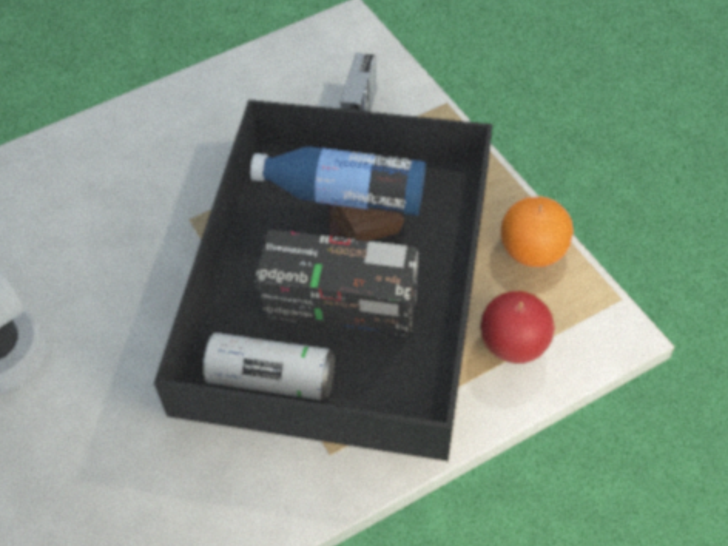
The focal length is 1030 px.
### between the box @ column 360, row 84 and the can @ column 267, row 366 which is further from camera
The box.

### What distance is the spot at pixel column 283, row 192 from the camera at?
About 1.26 m.

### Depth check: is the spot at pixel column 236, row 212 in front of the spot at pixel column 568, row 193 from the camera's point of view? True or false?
True.

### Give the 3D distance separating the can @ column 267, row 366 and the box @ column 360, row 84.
About 0.41 m.

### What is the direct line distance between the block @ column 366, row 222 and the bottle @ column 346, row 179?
About 0.07 m.

